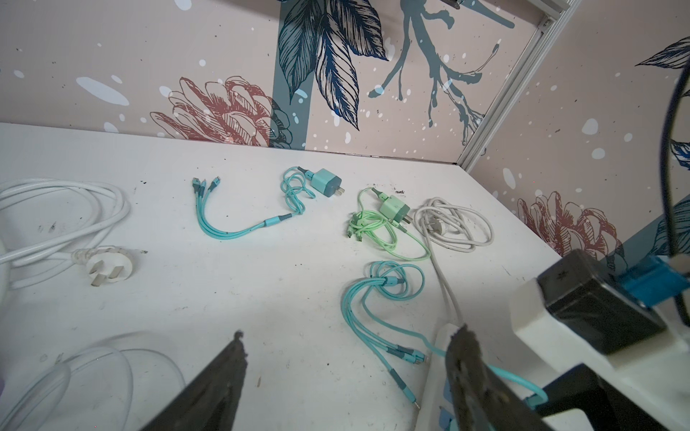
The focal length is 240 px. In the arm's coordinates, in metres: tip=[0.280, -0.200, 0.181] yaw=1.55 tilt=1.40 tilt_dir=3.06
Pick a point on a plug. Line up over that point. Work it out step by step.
Plug: at (327, 181)
Where the gripper would land: below the image
Offset right in the image ≈ 0.016 m
Offset up in the image ≈ 0.346 m
Image right, in the arm's axes = (cos(yaw), sin(yaw)) = (cos(1.55), sin(1.55)) = (0.021, 1.000)
Image up, in the arm's axes = (-sin(yaw), cos(yaw)) = (-1.000, 0.021)
Move = offset right × image right + offset up × image up = 0.016 × (0.021, 1.000) + 0.346 × (-1.000, 0.021) = (-0.346, 0.023) m
New position = tip + move = (0.280, -0.200) + (-0.346, 0.023) = (-0.066, -0.177) m
Length of the move = √((-0.346)² + 0.023²) = 0.347 m
Lined up to begin with (within 0.02 m)? 0.347 ≥ 0.02, so no
